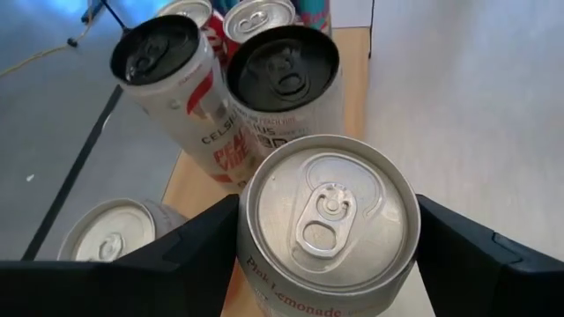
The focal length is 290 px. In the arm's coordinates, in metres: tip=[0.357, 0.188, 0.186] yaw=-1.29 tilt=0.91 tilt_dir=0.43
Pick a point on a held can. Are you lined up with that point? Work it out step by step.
Held can: at (328, 211)
Going straight down, the gripper lands at: (310, 211)
Gap right in the picture ≈ 0.007 m
Gap up in the picture ≈ -0.007 m
Picture right, in the arm's axes = (cos(yaw), sin(yaw)) = (cos(-1.29), sin(-1.29)) = (0.277, -0.961)
Picture up, in the arm's axes = (-sin(yaw), cos(yaw)) = (0.961, 0.277)
Move = gap right × picture right + gap up × picture up = 0.007 × (0.277, -0.961) + (-0.007) × (0.961, 0.277) = (-0.005, -0.009) m
Target = tip + move = (0.357, 0.188) + (-0.005, -0.009) = (0.352, 0.179) m
Distance to move = √((-0.005)² + (-0.009)²) = 0.010 m
Lined up (within 0.02 m)? 0.010 < 0.02, so yes
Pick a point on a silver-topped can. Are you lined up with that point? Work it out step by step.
Silver-topped can: at (111, 242)
Going straight down, the gripper lands at: (310, 211)
Gap right in the picture ≈ -0.105 m
Gap up in the picture ≈ 0.000 m
Picture right, in the arm's axes = (cos(yaw), sin(yaw)) = (cos(-1.29), sin(-1.29)) = (0.277, -0.961)
Picture up, in the arm's axes = (-sin(yaw), cos(yaw)) = (0.961, 0.277)
Move = gap right × picture right + gap up × picture up = -0.105 × (0.277, -0.961) + 0.000 × (0.961, 0.277) = (-0.029, 0.101) m
Target = tip + move = (0.357, 0.188) + (-0.029, 0.101) = (0.328, 0.289) m
Distance to move = √((-0.029)² + 0.101²) = 0.105 m
Lined up (within 0.02 m)? 0.105 ≥ 0.02, so no
